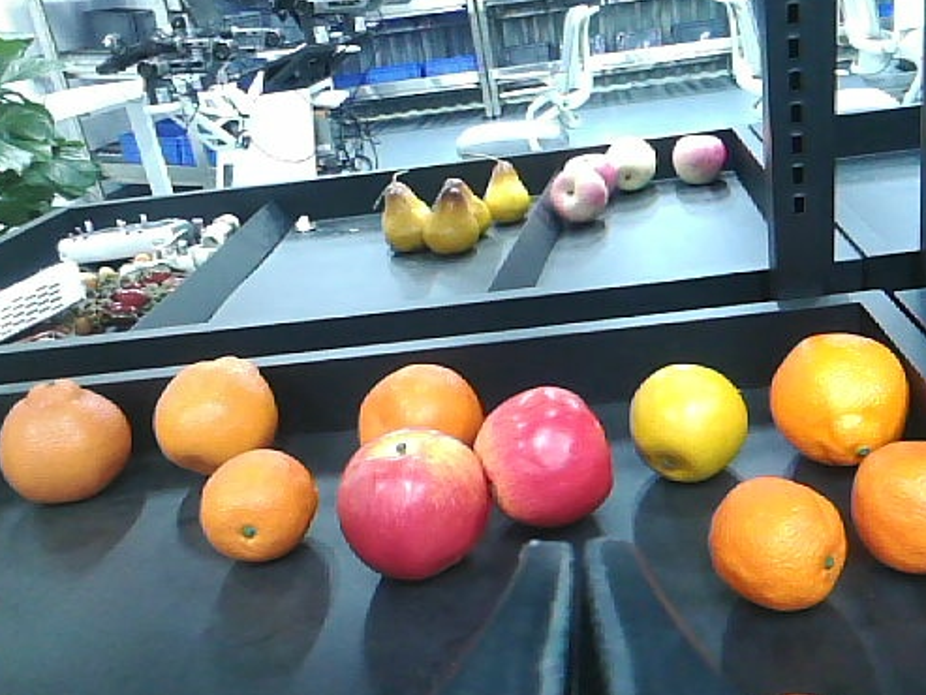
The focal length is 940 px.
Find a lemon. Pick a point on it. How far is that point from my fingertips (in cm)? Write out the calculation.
Where the fingertips would meet: pixel (568, 615), depth ≈ 12.0 cm
Lemon: pixel (690, 416), depth ≈ 63.1 cm
Forward = object depth - fingertip depth = 63.1 - 12.0 = 51.1 cm
Right of the fingertips ≈ 8.3 cm
Down from the fingertips ≈ -0.7 cm
Straight-line distance = sqrt(forward^2 + right^2 + down^2) = sqrt(51.1^2 + 8.3^2 + (-0.7)^2) = 51.8 cm
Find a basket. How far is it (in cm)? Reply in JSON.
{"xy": [51, 290], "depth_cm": 119.0}
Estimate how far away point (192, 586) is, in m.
0.630
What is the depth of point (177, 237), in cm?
143.0
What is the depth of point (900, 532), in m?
0.513
